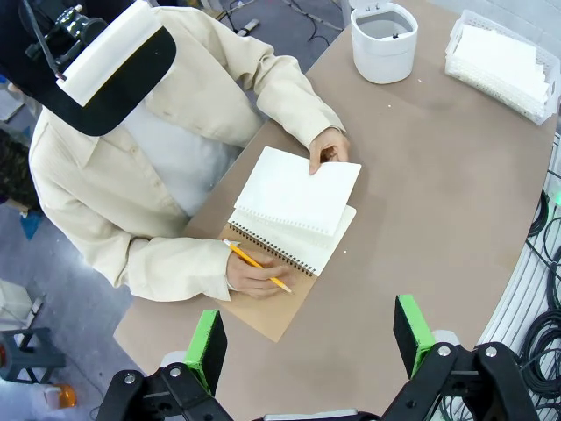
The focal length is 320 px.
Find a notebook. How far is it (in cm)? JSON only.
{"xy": [281, 195], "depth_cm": 58.3}
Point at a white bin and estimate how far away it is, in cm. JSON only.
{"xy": [384, 28], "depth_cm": 59.9}
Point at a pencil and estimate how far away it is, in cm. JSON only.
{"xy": [237, 250], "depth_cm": 54.5}
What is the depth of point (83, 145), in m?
0.43
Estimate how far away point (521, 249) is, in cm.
47.9
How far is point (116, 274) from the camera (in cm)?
56.7
